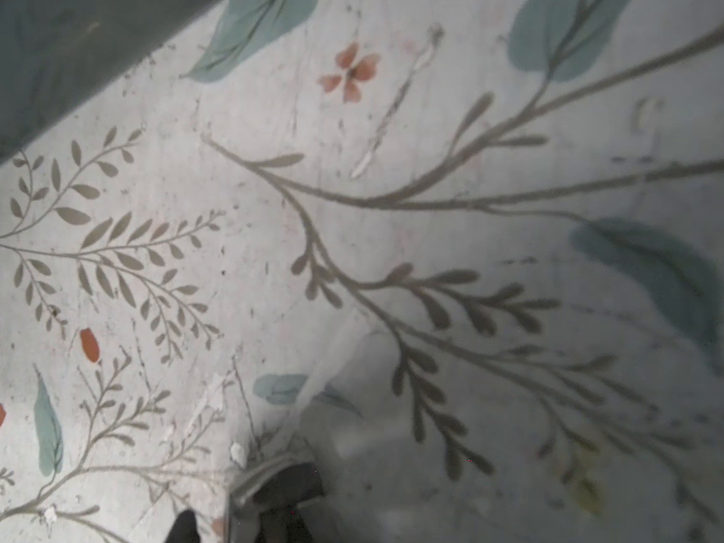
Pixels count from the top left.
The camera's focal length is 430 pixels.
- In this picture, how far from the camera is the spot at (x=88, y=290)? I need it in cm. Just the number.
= 10.6
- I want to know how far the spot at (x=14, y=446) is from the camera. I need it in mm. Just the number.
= 113
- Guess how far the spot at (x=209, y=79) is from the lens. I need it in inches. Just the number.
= 3.8
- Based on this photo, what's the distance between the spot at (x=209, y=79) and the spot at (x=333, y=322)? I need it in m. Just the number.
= 0.060
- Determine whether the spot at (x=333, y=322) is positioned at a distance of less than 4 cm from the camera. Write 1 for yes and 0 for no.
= 0
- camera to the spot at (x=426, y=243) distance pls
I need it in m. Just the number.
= 0.091
